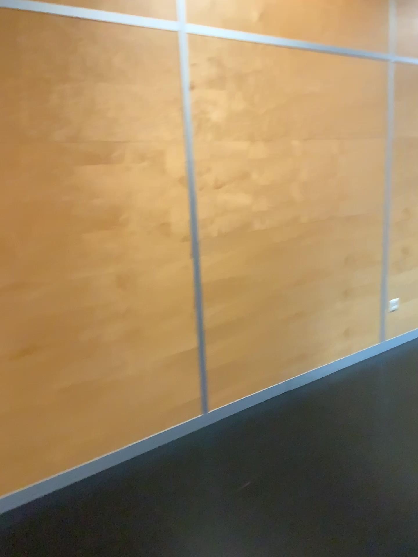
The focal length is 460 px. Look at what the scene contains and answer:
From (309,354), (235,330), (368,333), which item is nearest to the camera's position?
(235,330)

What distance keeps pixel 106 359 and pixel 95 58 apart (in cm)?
135

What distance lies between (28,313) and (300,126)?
6.13 feet

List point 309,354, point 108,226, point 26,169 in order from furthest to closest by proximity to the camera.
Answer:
point 309,354, point 108,226, point 26,169

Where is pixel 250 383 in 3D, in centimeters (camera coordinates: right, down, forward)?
(26, 67, 283)

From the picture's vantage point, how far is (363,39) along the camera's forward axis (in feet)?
9.80

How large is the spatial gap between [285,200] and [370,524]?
173cm

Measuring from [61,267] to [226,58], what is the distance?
136 centimetres

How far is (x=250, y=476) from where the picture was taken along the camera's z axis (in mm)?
2180

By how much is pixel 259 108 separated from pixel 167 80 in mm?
595

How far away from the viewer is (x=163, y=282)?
7.74 feet

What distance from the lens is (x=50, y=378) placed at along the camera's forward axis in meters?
2.06

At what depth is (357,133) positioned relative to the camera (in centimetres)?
310

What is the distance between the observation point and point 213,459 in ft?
7.67

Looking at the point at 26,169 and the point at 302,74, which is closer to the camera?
the point at 26,169

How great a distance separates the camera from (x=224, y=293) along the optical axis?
2.61 meters

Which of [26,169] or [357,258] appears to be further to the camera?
[357,258]

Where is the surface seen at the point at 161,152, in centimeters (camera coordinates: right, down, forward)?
(-23, -58, 225)

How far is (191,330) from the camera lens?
99.0 inches

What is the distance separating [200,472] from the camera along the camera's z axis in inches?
88.0

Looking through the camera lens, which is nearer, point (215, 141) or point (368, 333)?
point (215, 141)

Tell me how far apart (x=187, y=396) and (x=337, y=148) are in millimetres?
1825

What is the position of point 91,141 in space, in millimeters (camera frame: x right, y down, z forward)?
(-510, -573, 2029)
